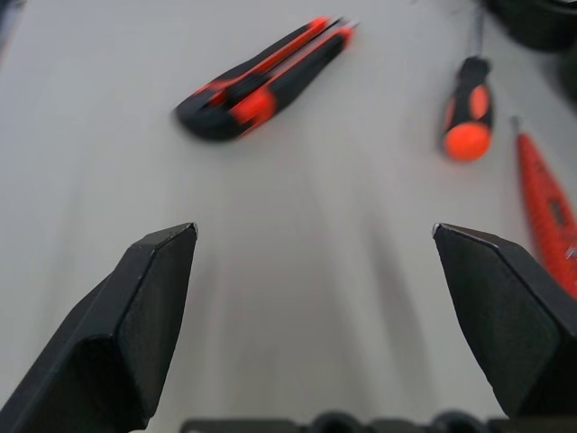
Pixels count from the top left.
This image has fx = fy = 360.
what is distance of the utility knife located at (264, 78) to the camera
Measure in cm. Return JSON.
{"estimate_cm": 20.0}
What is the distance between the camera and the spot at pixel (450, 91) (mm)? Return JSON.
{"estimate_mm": 221}
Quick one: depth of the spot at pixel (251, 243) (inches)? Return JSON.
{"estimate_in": 6.4}
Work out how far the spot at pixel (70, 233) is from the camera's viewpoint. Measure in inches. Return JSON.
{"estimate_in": 6.3}
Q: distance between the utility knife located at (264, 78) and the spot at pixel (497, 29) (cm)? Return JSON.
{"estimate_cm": 18.6}
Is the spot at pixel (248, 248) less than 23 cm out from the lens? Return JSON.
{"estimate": true}
